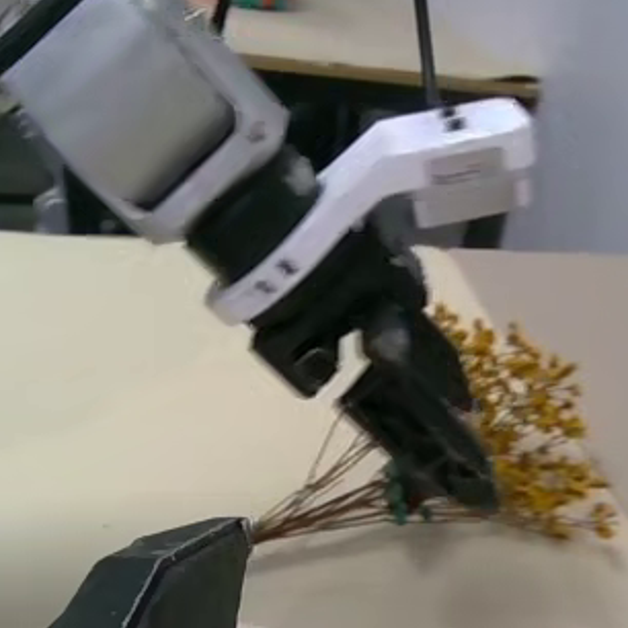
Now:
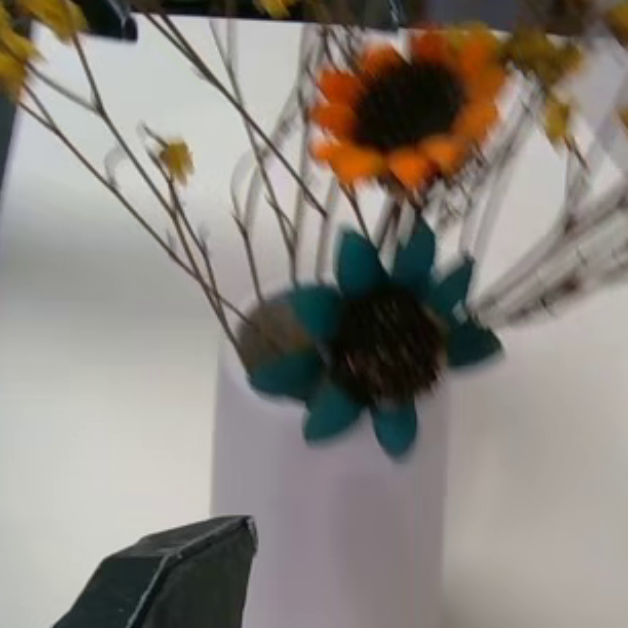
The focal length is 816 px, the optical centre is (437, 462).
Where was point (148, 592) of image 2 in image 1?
on the gripper
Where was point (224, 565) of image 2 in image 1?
on the gripper
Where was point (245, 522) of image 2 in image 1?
on the gripper
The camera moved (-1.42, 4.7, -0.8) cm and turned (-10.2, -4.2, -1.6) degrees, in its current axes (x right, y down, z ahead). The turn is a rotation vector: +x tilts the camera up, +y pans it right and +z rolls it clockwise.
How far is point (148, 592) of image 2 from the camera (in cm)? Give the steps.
Match in image 1: it moves with the camera, so can't triangulate
Depth by eye ≈ 7.1 cm
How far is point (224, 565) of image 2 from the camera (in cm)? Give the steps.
Match in image 1: it moves with the camera, so can't triangulate
Depth by eye ≈ 9.2 cm
